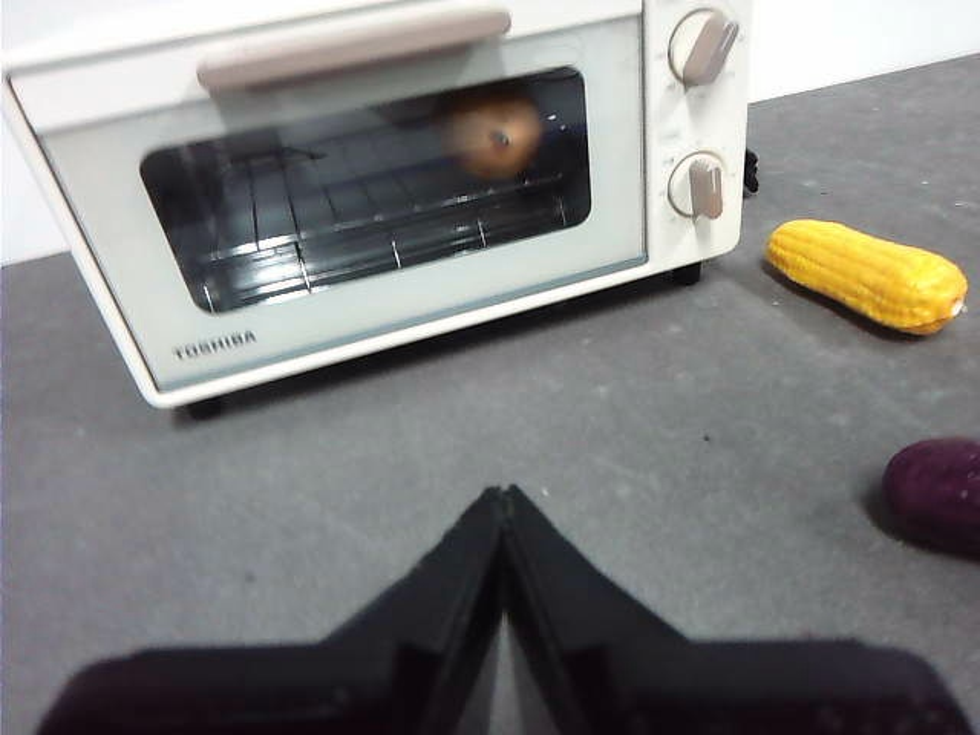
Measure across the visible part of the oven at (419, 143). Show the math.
Physical size: about 35.3 cm
Edge pixels: (63, 232), (748, 62)
Size in the image = sqrt((748 - 63)^2 + (232 - 62)^2) = 706 px
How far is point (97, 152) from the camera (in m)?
0.31
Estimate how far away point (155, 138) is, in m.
0.31
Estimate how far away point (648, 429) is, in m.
0.35
